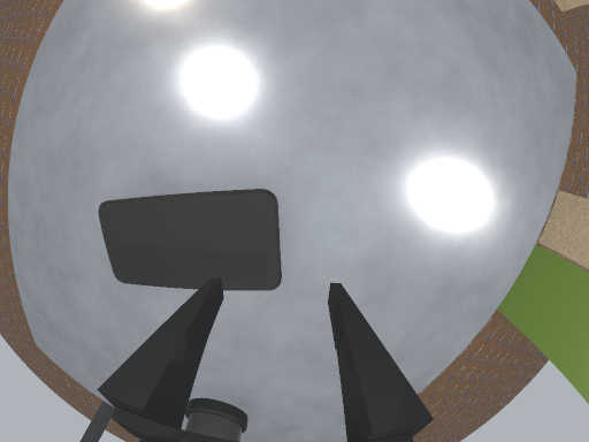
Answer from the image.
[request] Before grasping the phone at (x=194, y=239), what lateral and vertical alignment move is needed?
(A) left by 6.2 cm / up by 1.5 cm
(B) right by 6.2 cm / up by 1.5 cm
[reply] A
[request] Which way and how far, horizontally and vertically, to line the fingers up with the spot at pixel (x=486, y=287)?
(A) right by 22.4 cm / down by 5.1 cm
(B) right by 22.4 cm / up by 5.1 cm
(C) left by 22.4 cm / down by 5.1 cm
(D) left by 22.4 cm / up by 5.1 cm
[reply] A
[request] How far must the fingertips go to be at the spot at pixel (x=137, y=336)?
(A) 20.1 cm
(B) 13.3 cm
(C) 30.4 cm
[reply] A
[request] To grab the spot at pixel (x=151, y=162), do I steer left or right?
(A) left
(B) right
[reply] A
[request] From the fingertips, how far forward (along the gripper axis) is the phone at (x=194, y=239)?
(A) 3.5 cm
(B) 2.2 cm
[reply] A
